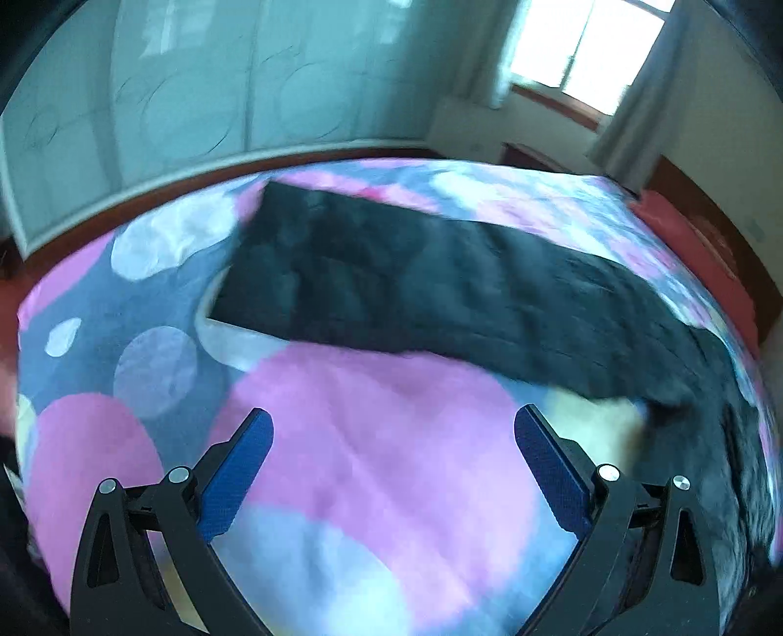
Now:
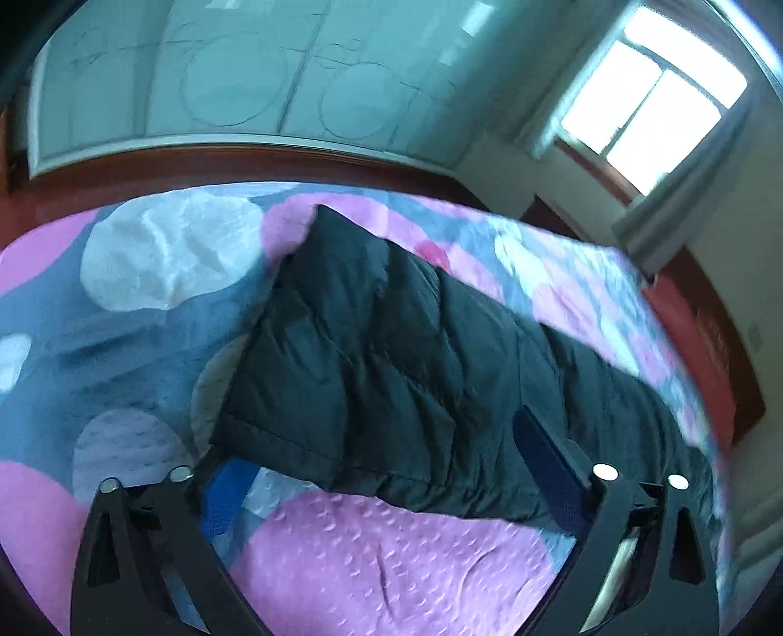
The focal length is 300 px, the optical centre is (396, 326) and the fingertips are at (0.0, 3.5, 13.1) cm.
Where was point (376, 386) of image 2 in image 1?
[321, 271]
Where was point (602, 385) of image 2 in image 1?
[548, 258]
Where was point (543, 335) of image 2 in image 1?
[475, 228]
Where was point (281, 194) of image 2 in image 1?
[247, 184]
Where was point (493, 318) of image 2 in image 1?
[417, 220]
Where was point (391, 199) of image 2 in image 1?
[337, 167]
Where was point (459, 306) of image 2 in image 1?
[383, 216]
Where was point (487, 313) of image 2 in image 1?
[410, 218]
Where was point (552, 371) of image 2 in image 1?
[488, 250]
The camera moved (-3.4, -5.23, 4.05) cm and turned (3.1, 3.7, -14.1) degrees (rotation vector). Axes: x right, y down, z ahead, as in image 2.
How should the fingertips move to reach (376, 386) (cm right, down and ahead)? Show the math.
In image 1: (321, 271)
Lens distortion: small
Without the rotation = (321, 271) rotated by (-3.1, -3.7, 14.1) degrees = (315, 268)
Disparity in y = 268 - 386 = -118 px
Pixels from centre = 268 - 326 = -58 px
Depth = (focal length * move down - pixels from centre * move ahead) / disparity = (300 * (-5.23) - (-58) * 4.05) / (-118) = (-1569 - (-234.9)) / (-118) = -1334.1 / (-118) = 11.3 cm
Right of the camera = (x - centre x) * depth / focal length = (376 - 396) * 11.3 / 300 = -0.8 cm
Down from the camera = (y - centre y) * depth / focal length = (386 - 326) * 11.3 / 300 = 2.3 cm
From the fingertips = (right, down, depth) - fingertips = (-0.8, 2.3, 11.3) - (0.0, 3.5, 13.1) = (-0.8, -1.2, -1.8) cm
Is that point where the fingertips would close? maybe
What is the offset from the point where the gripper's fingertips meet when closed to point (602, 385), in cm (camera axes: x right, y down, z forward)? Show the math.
In image 1: (548, 258)
Lens distortion: too large to triangulate
Depth by eye ~ 17.7 cm
Right of the camera ~ 14.9 cm
Down from the camera ~ 4.3 cm
From the fingertips = (right, down, depth) - fingertips = (14.9, 4.3, 17.7) - (0.0, 3.5, 13.1) = (14.9, 0.8, 4.6) cm
Is that point where the fingertips would close? no
